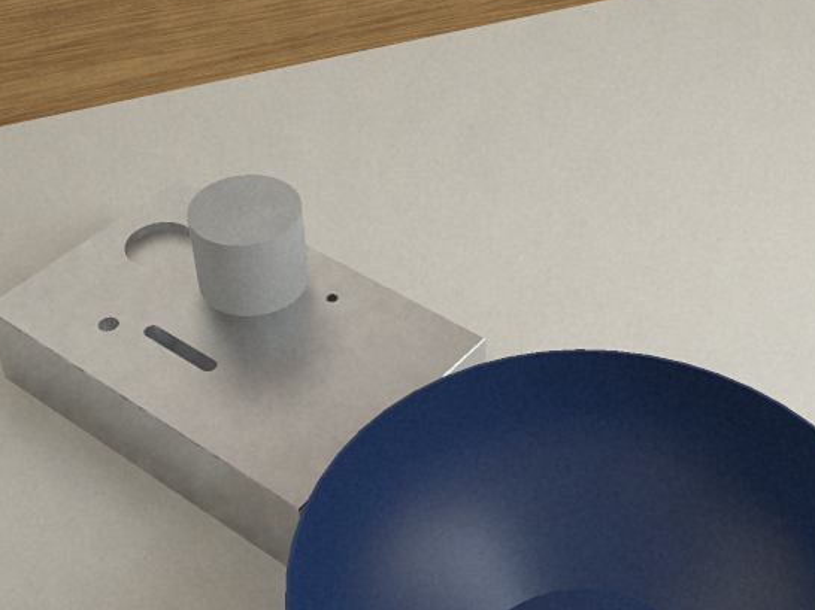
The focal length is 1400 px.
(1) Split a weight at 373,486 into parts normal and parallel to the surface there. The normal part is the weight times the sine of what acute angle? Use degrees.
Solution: 19 deg
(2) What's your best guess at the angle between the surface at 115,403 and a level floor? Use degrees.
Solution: 89 deg
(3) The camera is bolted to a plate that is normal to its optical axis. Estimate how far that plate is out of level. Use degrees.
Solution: 48 deg
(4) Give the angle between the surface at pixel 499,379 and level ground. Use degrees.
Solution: 86 deg
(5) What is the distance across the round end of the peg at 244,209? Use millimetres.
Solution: 38 millimeters
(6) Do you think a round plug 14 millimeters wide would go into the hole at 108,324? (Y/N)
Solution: N
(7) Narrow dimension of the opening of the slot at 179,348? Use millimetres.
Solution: 6 millimeters
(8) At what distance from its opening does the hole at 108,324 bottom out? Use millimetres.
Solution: 4 millimeters
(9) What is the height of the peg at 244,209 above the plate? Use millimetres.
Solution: 31 millimeters
